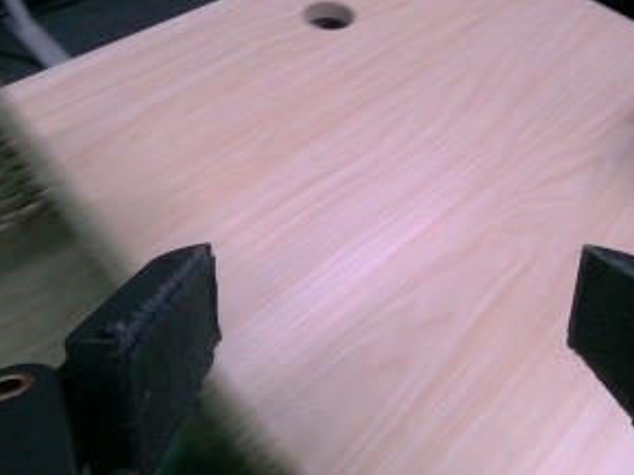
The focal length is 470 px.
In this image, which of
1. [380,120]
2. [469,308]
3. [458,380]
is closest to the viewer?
[458,380]

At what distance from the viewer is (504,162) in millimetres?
357

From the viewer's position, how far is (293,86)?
399mm

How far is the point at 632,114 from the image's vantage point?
1.290 feet

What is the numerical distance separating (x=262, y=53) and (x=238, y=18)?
57 millimetres

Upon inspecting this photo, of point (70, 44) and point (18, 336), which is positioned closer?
point (18, 336)

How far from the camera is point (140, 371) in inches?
2.71

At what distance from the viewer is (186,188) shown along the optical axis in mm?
336

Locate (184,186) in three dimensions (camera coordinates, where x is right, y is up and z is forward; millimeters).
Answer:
(-91, 36, 336)

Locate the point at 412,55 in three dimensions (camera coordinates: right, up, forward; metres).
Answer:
(0.088, 0.166, 0.427)

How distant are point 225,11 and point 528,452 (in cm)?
43.8

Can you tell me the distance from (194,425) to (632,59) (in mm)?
495

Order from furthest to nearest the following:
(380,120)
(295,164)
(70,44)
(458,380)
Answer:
(70,44) > (380,120) > (295,164) > (458,380)

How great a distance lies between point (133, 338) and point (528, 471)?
242 millimetres

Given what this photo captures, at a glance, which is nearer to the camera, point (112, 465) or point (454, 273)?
point (112, 465)

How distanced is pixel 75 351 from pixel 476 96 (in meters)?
0.40

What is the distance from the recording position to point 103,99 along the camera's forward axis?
38.4 cm

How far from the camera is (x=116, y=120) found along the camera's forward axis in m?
0.37

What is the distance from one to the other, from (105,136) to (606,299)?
0.36 metres

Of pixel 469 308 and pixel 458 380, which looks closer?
pixel 458 380

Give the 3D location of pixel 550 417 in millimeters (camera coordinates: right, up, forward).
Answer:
(129, -100, 251)

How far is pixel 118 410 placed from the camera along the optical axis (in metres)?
0.07

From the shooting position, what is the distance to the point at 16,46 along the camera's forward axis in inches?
58.51
